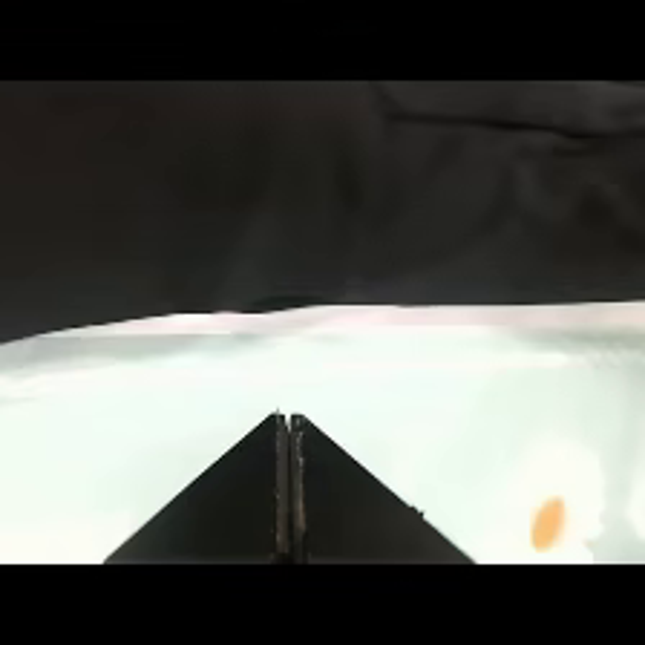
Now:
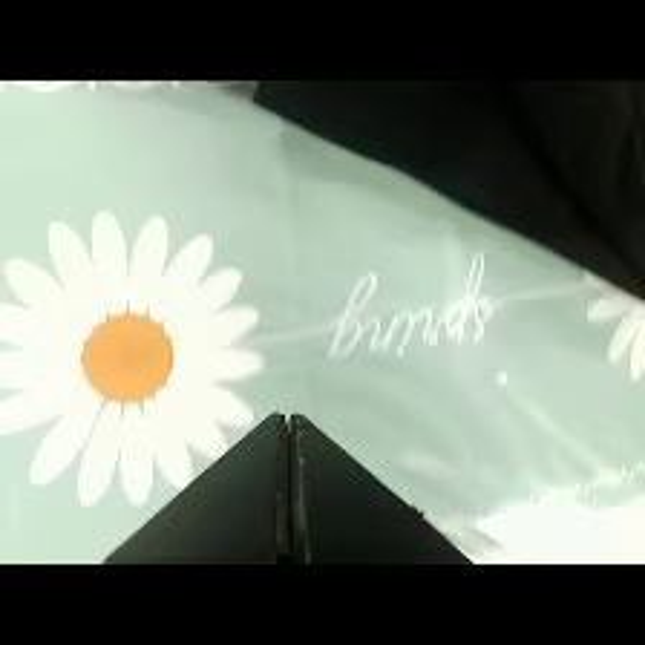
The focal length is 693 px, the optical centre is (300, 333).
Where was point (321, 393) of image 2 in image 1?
out of view
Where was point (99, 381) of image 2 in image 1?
out of view
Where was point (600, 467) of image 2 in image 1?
out of view
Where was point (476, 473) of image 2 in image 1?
out of view
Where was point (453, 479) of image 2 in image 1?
out of view
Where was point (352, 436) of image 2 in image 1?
out of view
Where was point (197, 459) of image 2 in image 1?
out of view
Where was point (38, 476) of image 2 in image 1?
out of view
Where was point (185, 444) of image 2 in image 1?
out of view
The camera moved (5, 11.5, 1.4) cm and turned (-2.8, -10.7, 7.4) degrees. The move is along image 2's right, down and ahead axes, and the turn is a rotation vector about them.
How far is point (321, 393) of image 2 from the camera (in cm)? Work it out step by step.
Match in image 1: out of view, so can't triangulate
Estimated depth ≈ 32.9 cm
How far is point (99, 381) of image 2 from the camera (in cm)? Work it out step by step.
Match in image 1: out of view, so can't triangulate
Estimated depth ≈ 28.7 cm
